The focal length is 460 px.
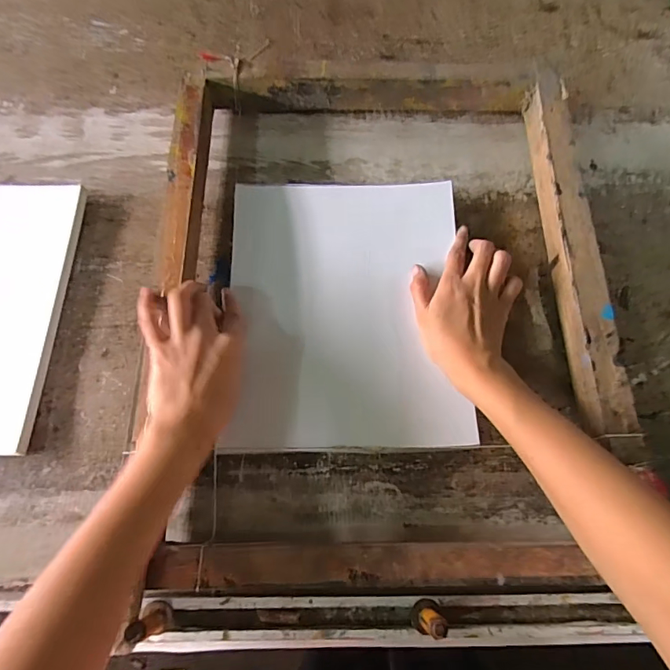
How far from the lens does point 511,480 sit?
1.270ft

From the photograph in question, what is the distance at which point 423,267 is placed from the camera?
0.435 meters

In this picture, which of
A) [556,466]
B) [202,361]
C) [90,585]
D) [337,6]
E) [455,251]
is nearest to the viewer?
[90,585]

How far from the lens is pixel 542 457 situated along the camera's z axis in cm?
31.8

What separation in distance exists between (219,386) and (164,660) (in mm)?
1032

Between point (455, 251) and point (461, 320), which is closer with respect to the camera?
point (461, 320)

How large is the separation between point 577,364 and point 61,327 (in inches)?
18.53

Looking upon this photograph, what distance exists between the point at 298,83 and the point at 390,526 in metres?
0.452

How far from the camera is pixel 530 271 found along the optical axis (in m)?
0.462

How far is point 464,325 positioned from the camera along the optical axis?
0.394m

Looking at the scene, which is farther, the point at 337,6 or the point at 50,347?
the point at 337,6

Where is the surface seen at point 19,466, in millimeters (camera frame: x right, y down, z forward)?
(-269, 112, 394)

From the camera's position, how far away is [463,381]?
37.4 cm

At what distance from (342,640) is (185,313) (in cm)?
26.9

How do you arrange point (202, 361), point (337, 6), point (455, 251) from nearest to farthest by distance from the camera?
point (202, 361) → point (455, 251) → point (337, 6)

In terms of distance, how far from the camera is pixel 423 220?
462 mm

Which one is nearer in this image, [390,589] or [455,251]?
[390,589]

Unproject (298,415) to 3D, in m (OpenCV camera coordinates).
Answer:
(-0.032, 0.071, 0.398)

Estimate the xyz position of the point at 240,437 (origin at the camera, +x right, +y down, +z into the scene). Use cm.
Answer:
(-7.9, 8.7, 38.7)

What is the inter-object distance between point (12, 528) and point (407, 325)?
1.219ft

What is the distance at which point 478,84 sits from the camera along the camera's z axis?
0.493m

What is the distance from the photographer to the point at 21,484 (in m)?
0.390

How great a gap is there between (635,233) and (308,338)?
36.1 cm
